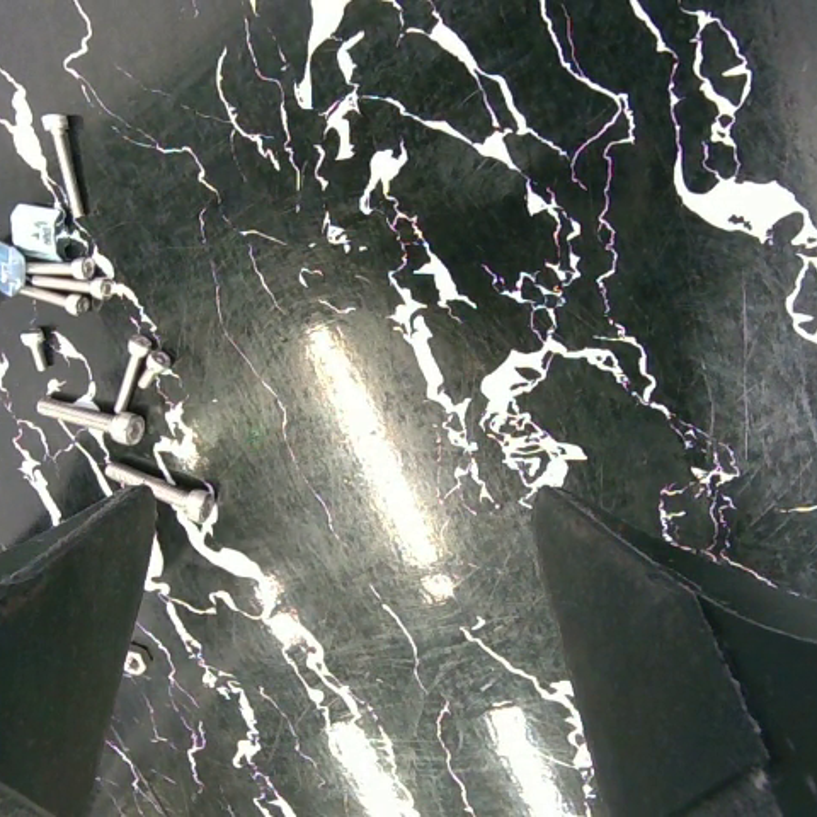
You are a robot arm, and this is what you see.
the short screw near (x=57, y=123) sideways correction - Left by 0.100m
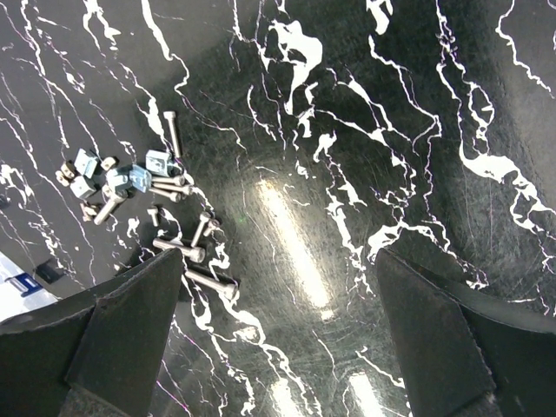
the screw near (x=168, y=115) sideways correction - Left by 0.082m
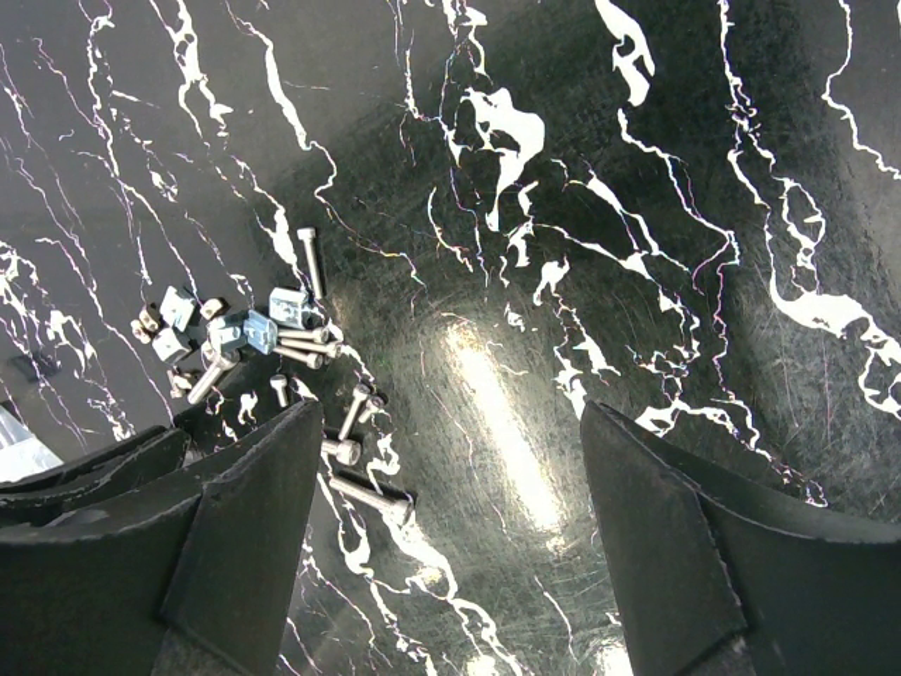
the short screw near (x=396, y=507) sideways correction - Left by 0.029m
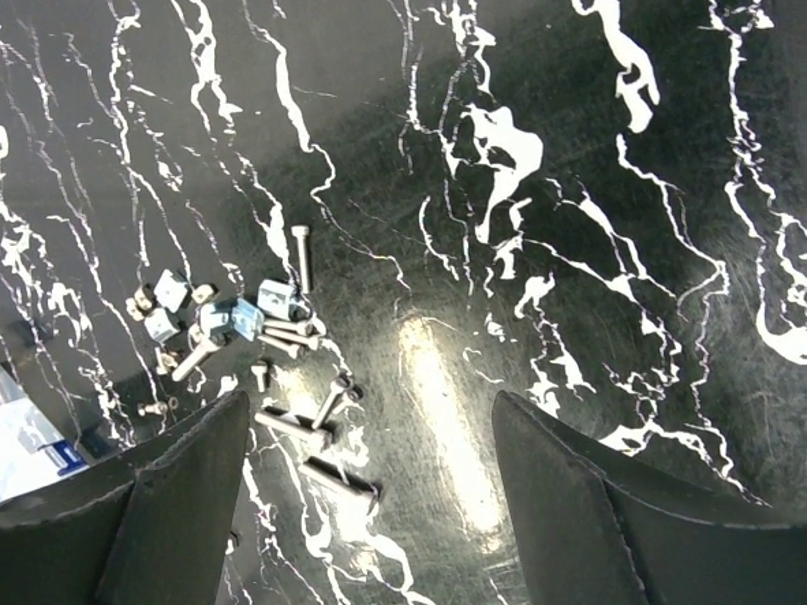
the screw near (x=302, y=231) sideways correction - Left by 0.035m
